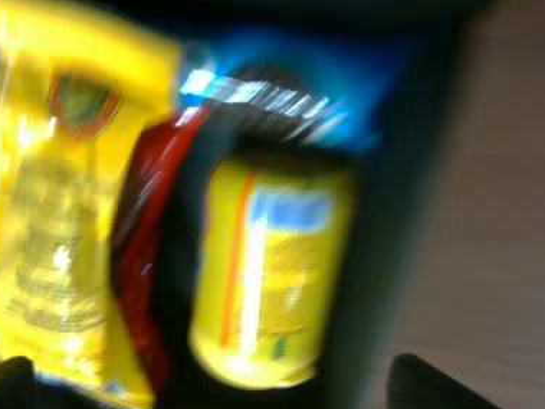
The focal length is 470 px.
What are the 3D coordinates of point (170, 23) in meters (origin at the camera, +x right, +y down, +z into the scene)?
(-0.036, -0.062, 0.160)

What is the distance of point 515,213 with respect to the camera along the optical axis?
231 mm

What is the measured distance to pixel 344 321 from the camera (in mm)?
250

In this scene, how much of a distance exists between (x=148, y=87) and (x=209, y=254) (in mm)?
73

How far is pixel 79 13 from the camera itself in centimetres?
12.8

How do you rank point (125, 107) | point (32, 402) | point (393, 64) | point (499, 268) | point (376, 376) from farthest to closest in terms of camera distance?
1. point (376, 376)
2. point (499, 268)
3. point (393, 64)
4. point (125, 107)
5. point (32, 402)

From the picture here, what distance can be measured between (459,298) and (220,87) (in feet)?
0.53

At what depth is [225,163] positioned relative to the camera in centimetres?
18.1

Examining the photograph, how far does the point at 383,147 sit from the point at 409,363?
0.462ft

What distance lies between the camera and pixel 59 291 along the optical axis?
5.82 inches

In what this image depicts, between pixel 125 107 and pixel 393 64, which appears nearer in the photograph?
pixel 125 107

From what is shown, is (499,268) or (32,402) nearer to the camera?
(32,402)

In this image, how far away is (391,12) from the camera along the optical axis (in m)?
0.14

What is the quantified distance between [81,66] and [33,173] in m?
0.04

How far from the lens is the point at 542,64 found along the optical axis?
0.687ft

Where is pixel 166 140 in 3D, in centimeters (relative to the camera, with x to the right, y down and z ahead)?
(-4.2, -2.5, 18.0)

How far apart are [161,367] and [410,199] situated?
5.70 inches

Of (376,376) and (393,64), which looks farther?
(376,376)

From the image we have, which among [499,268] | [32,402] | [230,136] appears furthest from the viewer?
[499,268]

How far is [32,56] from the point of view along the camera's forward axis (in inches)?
5.38

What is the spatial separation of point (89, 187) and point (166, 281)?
106 mm

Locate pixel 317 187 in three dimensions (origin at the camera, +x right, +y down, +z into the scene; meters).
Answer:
(0.016, -0.006, 0.178)

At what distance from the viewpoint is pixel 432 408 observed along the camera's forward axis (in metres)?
0.08
